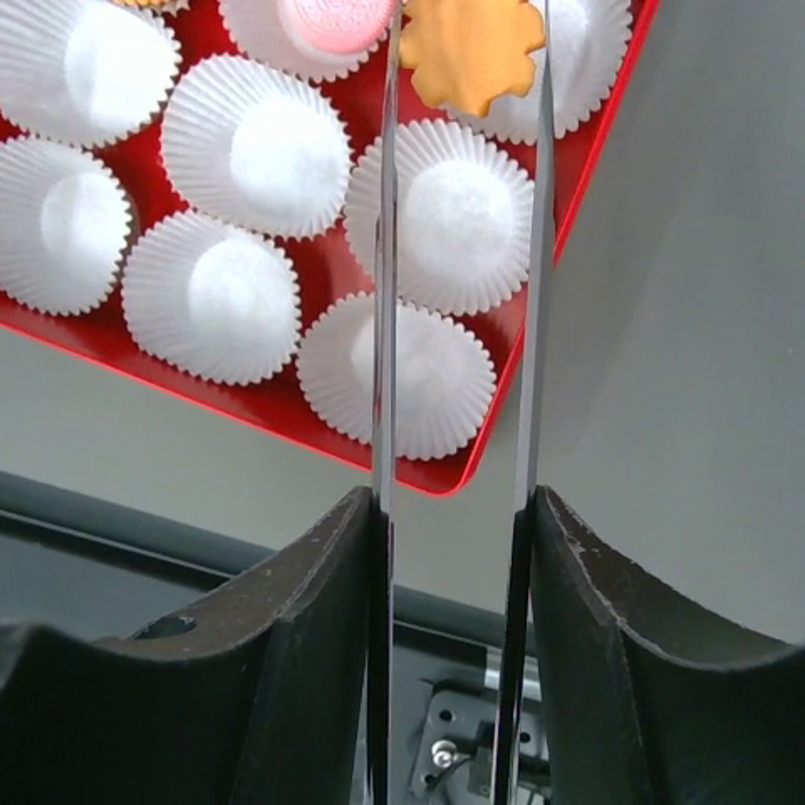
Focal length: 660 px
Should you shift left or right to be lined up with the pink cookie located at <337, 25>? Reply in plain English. left
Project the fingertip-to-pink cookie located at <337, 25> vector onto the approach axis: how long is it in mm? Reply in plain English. That'd be 198 millimetres.
